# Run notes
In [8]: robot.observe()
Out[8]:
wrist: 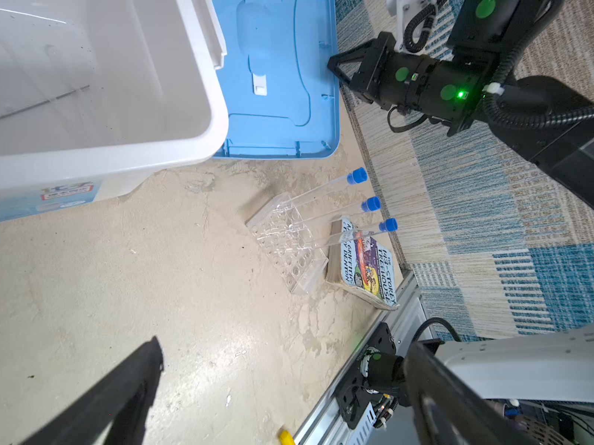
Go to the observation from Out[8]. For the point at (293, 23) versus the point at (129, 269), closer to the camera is the point at (129, 269).
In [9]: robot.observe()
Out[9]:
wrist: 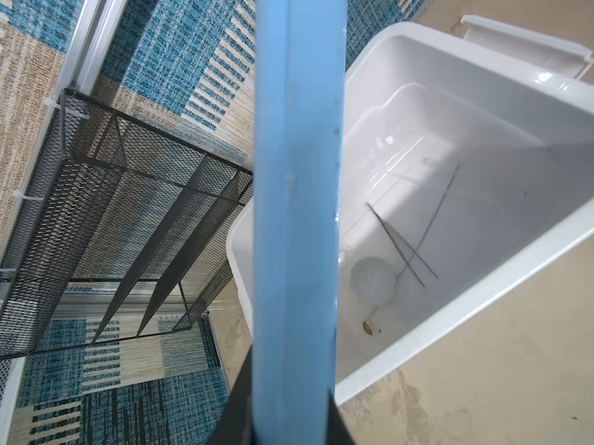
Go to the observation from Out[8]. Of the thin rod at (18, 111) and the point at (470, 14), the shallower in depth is the thin rod at (18, 111).
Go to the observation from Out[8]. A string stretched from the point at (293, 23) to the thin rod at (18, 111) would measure 343 millimeters.
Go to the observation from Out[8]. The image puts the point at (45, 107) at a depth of 226 millimeters.
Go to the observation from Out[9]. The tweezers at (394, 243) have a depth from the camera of 378 millimeters.
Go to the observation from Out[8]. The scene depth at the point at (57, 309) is 216 millimeters.
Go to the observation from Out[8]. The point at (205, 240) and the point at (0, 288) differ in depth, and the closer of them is the point at (0, 288).
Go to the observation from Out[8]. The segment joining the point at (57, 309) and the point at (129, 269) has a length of 63 millimeters.
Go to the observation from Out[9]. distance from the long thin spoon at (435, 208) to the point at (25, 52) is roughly 527 millimeters
